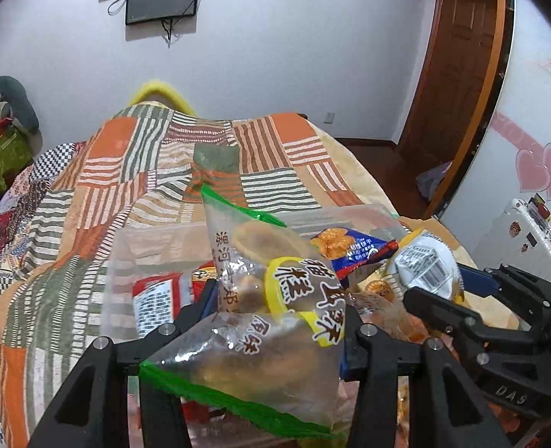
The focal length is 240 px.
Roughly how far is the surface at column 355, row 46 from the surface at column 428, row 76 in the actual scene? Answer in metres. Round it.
0.77 m or so.
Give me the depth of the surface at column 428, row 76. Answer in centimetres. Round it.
I'd estimate 142 cm.
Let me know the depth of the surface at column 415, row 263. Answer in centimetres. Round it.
It's 13 cm away.
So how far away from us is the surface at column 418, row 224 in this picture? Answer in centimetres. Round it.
35 cm or so.
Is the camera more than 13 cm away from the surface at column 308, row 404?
Nope
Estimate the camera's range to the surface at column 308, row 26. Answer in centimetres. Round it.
111 cm from the camera.
